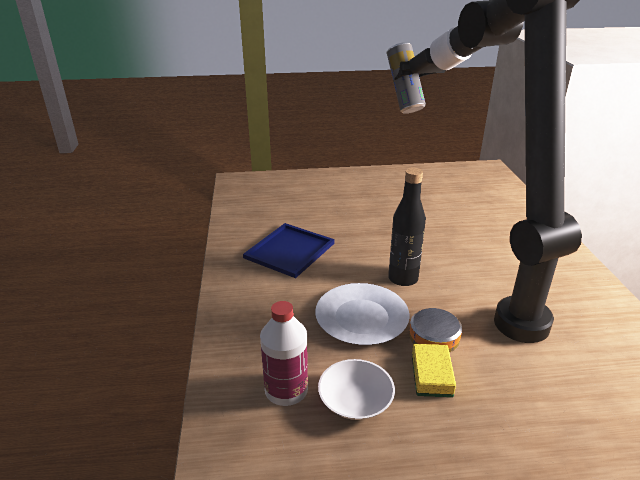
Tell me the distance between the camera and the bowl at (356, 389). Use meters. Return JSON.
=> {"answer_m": 0.798}
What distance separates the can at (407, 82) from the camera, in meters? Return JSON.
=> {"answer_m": 1.061}
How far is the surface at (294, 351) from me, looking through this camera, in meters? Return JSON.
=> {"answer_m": 0.724}
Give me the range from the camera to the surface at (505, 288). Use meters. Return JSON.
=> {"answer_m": 1.015}
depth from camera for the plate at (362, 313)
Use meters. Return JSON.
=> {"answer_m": 0.947}
